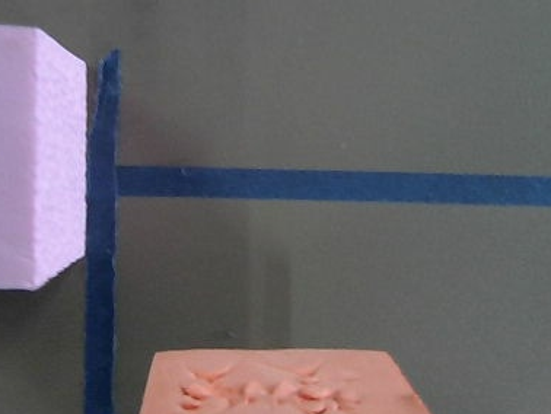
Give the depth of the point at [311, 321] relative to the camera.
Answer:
8.7in.
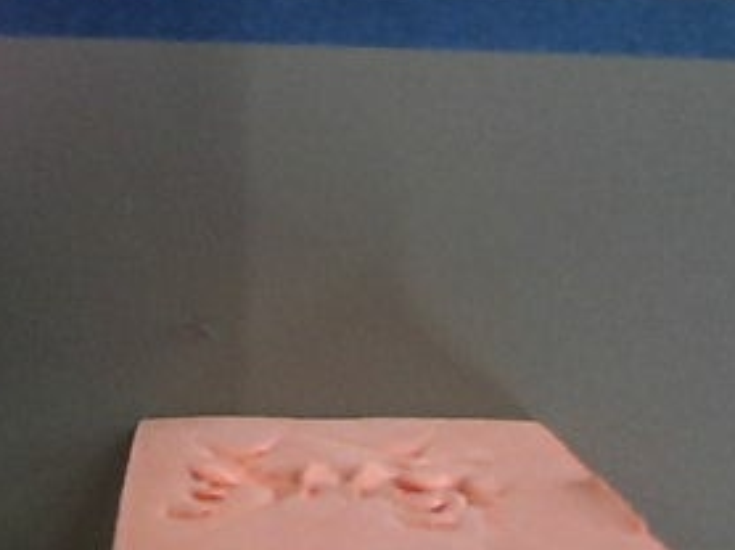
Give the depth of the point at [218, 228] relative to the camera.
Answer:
7.1in.
